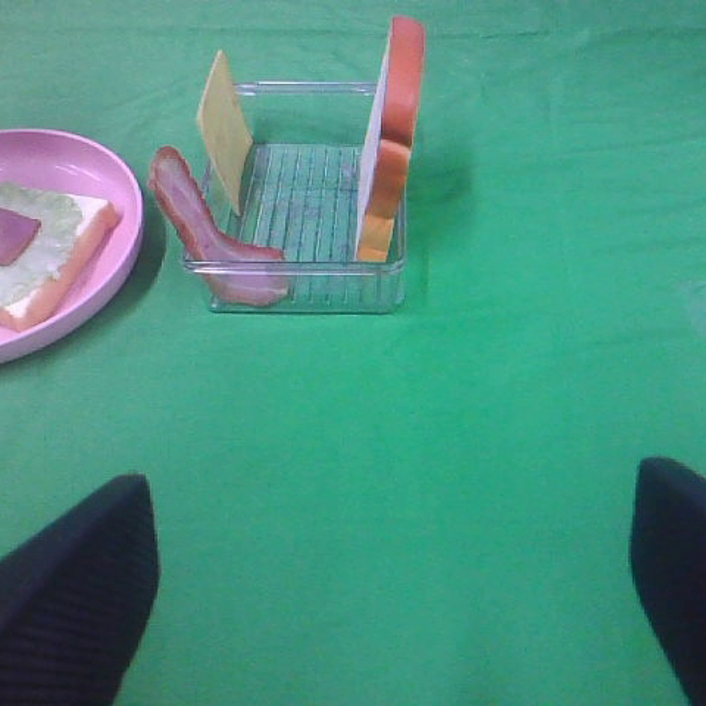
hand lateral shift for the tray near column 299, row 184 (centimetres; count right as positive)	-5.4
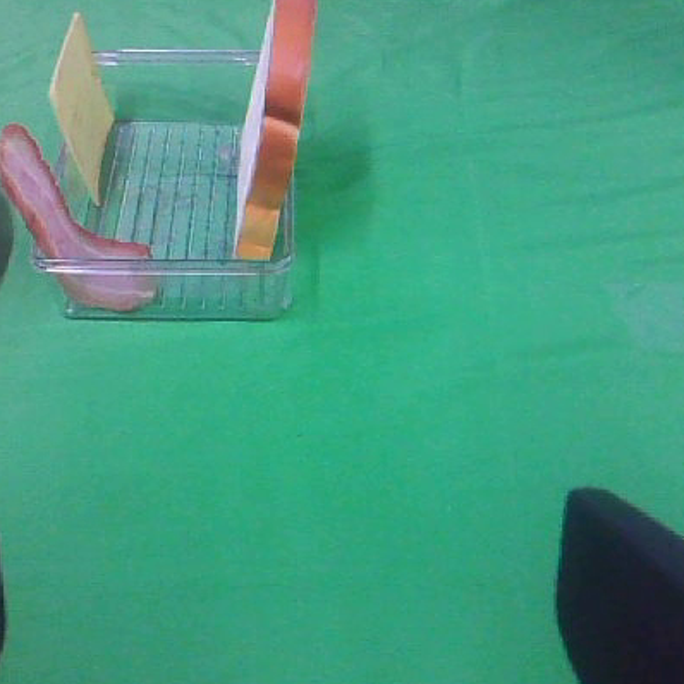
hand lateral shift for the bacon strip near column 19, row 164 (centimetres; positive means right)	-11.5
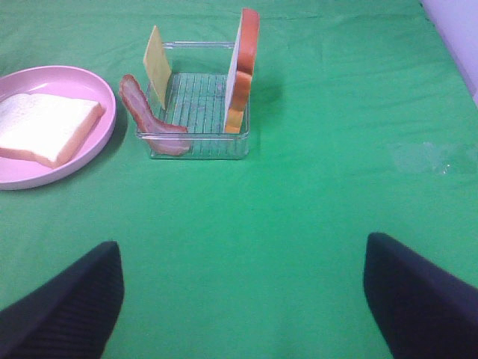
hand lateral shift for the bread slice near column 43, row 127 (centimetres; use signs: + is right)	-23.1
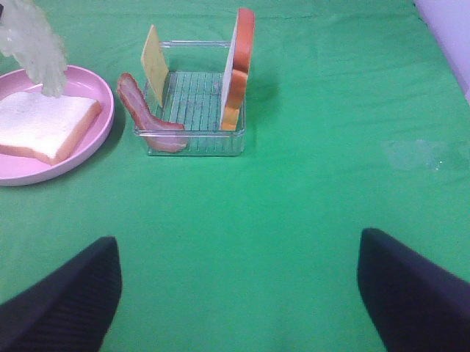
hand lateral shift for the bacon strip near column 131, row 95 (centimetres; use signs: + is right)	-11.3
